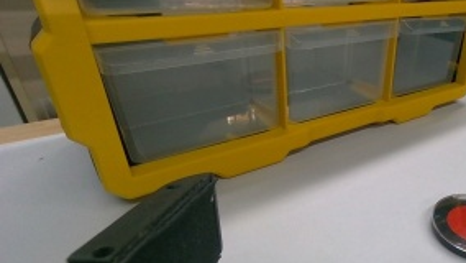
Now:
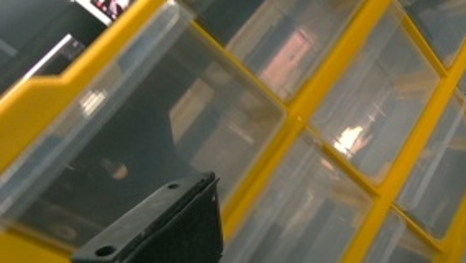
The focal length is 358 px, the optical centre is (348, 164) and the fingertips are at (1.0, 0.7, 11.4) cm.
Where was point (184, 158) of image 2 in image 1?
out of view
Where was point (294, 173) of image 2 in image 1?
out of view
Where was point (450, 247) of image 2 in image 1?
[294, 129]
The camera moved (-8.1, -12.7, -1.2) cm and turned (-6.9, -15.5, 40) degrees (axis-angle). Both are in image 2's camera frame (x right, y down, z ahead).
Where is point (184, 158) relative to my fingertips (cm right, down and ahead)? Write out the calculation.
Same point in image 1: out of view, so can't triangulate
Depth by eye ≈ 18.8 cm
Right of the camera = (x - centre x) × depth / focal length = (184 - 348) × 18.8 / 358 = -8.6 cm
Down from the camera = (y - centre y) × depth / focal length = (158 - 164) × 18.8 / 358 = -0.3 cm
Offset = (right, down, depth) - fingertips = (-8.6, -0.3, 18.8) - (1.0, 0.7, 11.4) = (-9.6, -1.0, 7.4) cm
Between the fingers? no
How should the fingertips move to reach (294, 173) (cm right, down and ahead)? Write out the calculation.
Same point in image 1: out of view, so can't triangulate
Depth by eye ≈ 21.9 cm
Right of the camera = (x - centre x) × depth / focal length = (294 - 348) × 21.9 / 358 = -3.3 cm
Down from the camera = (y - centre y) × depth / focal length = (173 - 164) × 21.9 / 358 = 0.6 cm
Offset = (right, down, depth) - fingertips = (-3.3, 0.6, 21.9) - (1.0, 0.7, 11.4) = (-4.3, -0.1, 10.5) cm
Between the fingers? no
